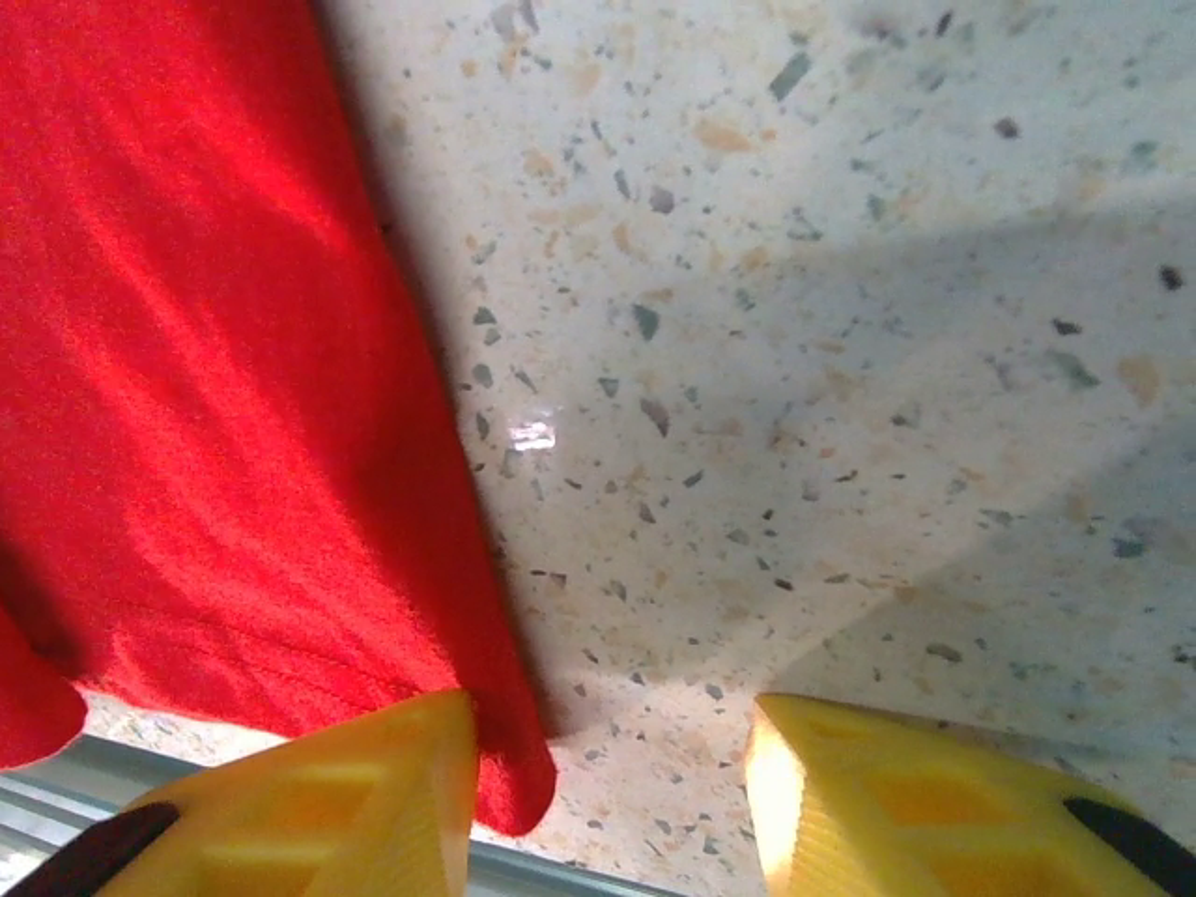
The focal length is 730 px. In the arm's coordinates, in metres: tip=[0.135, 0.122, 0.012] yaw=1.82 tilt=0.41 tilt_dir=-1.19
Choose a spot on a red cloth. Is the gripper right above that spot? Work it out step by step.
Red cloth: at (243, 527)
Going straight down, the gripper lands at: (627, 698)
Offset right in the picture ~ -0.056 m
Offset up in the picture ~ 0.017 m
Picture right, in the arm's axes = (cos(yaw), sin(yaw)) = (cos(1.82), sin(1.82)) = (-0.247, 0.969)
Picture up, in the arm's axes = (-sin(yaw), cos(yaw)) = (-0.969, -0.247)
Move = offset right * picture right + offset up * picture up = -0.056 * (-0.247, 0.969) + 0.017 * (-0.969, -0.247) = (-0.003, -0.058) m
Goal = tip + move = (0.135, 0.122) + (-0.003, -0.058) = (0.132, 0.064) m
Distance to move = sqrt((-0.003)**2 + (-0.058)**2) = 0.058 m
Lined up (within 0.02 m)? 0.058 >= 0.02, so no
